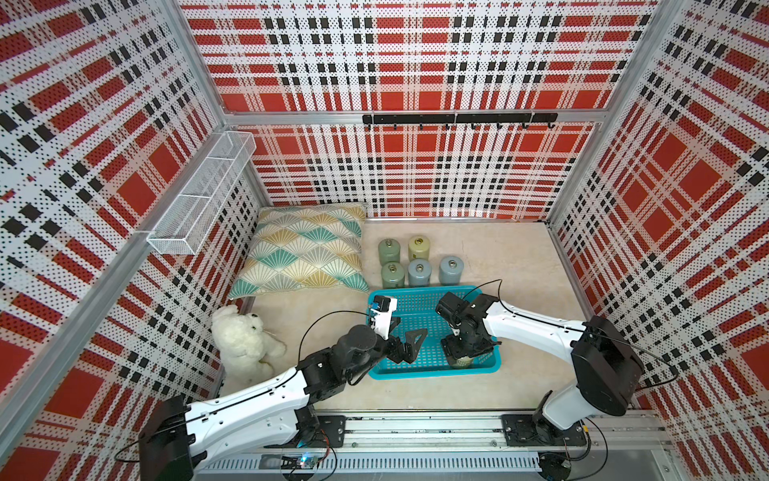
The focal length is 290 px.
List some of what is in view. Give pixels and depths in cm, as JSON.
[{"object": "geometric fan pattern pillow", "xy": [313, 247], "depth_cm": 93.6}]
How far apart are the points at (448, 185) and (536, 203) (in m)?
0.380
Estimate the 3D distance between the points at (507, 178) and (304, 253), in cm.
80.5
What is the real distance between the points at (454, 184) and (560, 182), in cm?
40.4
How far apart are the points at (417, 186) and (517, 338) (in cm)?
76.3
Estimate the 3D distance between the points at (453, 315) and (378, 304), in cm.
18.2
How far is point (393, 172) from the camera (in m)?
1.124
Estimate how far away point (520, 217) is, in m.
1.271
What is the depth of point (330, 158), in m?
1.062
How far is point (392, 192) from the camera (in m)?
1.198
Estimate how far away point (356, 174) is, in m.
1.125
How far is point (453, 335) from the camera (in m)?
0.778
